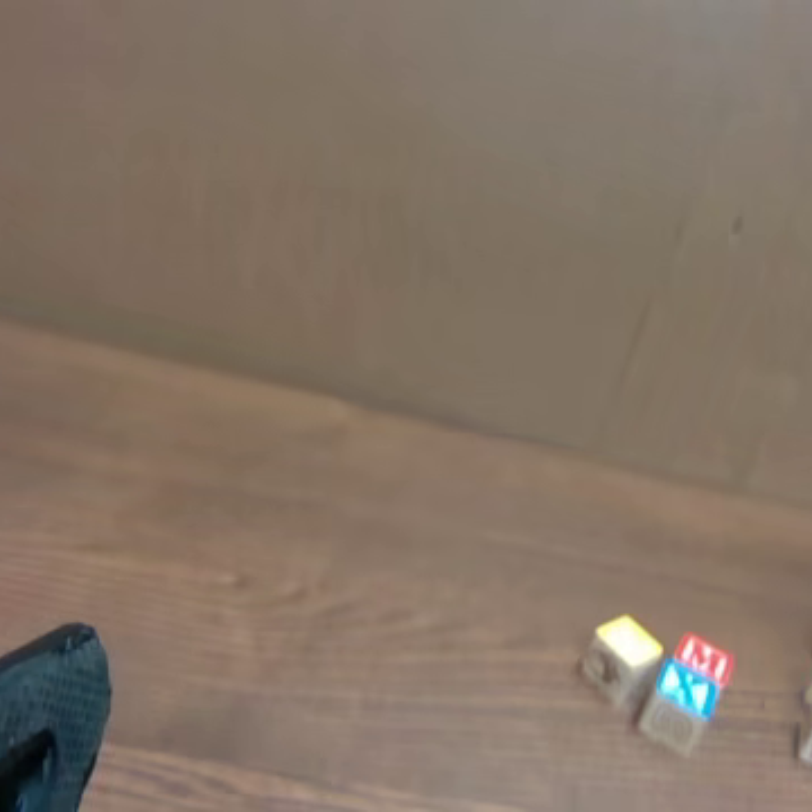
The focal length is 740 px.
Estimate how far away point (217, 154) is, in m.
0.582
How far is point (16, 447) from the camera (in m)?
0.475
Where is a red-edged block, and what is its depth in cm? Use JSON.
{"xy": [704, 657], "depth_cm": 41.9}
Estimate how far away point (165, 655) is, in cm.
36.1
